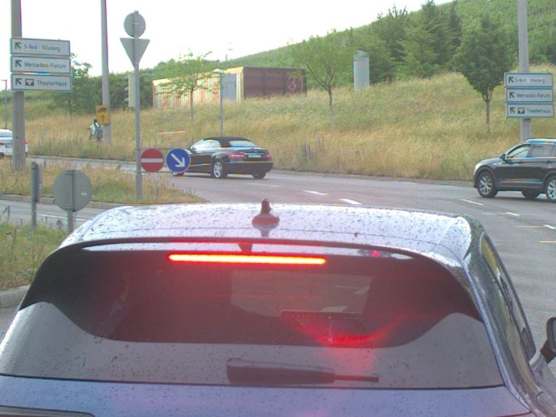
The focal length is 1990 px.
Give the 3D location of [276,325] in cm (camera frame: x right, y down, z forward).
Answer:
(0, 28, 479)

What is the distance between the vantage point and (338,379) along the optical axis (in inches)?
191

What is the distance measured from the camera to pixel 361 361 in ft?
16.7

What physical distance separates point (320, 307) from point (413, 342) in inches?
10.1

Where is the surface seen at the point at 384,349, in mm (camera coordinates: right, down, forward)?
(259, 342, 4848)

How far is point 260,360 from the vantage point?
4.87 m

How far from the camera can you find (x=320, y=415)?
4748 mm

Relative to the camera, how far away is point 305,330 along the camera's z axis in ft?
15.9

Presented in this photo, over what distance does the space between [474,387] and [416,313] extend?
35 cm

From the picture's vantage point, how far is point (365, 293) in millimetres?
4956

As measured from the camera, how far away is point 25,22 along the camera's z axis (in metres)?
58.6

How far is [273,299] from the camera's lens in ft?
16.3

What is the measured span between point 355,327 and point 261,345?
0.24 m

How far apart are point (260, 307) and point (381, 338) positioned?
1.00 ft

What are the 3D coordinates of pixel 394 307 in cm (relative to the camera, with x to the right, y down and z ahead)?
(29, 24, 495)

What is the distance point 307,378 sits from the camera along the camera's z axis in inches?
191
